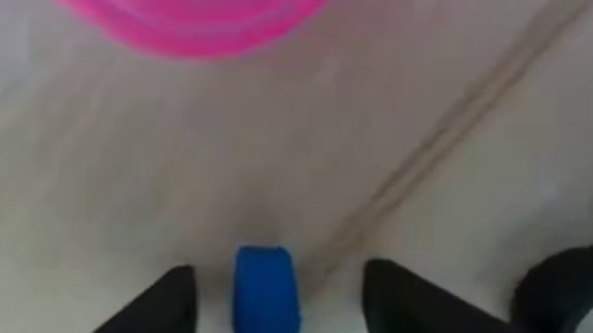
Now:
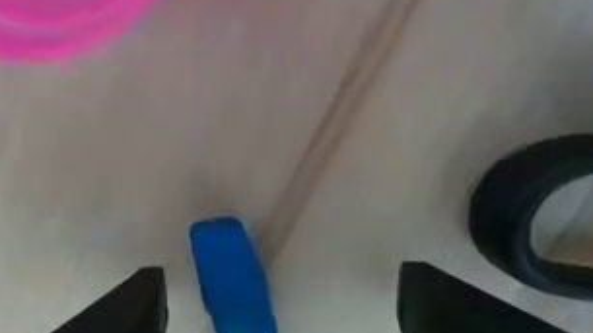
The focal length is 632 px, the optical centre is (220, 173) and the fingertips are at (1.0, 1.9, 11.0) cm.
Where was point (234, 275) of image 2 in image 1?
[270, 305]
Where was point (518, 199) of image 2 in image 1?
[567, 299]
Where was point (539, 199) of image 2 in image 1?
[590, 304]
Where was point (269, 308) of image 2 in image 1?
out of view
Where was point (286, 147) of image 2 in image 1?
[346, 189]
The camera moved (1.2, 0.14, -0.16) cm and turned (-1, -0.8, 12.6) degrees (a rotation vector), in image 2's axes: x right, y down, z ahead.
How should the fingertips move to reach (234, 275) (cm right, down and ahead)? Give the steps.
In image 1: (270, 305)
Lens distortion: small
Without the rotation = (270, 305) rotated by (1, 0.8, -12.6) degrees = (305, 279)
Parallax in x = 305 − 234 = 71 px
Pixels from centre = 305 − 220 = 85 px
Depth = (focal length × move right − pixels from centre × move ahead) ÷ parallax = (632 × 1.2 − 85 × (-0.16)) ÷ 71 = (758.4 − (-13.6)) ÷ 71 = 772 ÷ 71 = 10.9 cm
Right of the camera = (x − centre x) × depth ÷ focal length = (234 − 220) × 10.9 ÷ 632 = 0.2 cm
Down from the camera = (y − centre y) × depth ÷ focal length = (275 − 173) × 10.9 ÷ 632 = 1.8 cm
Offset = (right, down, depth) − fingertips = (0.2, 1.8, 10.9) − (1.0, 1.9, 11.0) = (-0.8, -0.1, -0.1) cm
Between the fingers? yes
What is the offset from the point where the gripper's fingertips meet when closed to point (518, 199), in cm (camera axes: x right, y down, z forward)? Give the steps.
In image 1: (567, 299)
Lens distortion: small
Without the rotation = (567, 299) rotated by (1, 0.8, -12.6) degrees = (596, 209)
Parallax in x = 596 − 518 = 78 px
Pixels from centre = 596 − 220 = 376 px
Depth = (focal length × move right − pixels from centre × move ahead) ÷ parallax = (632 × 1.2 − 376 × (-0.16)) ÷ 78 = (758.4 − (-60.16)) ÷ 78 = 818.56 ÷ 78 = 10.5 cm
Right of the camera = (x − centre x) × depth ÷ focal length = (518 − 220) × 10.5 ÷ 632 = 5.0 cm
Down from the camera = (y − centre y) × depth ÷ focal length = (199 − 173) × 10.5 ÷ 632 = 0.4 cm
Offset = (right, down, depth) − fingertips = (5.0, 0.4, 10.5) − (1.0, 1.9, 11.0) = (4.0, -1.5, -0.5) cm
Between the fingers? maybe
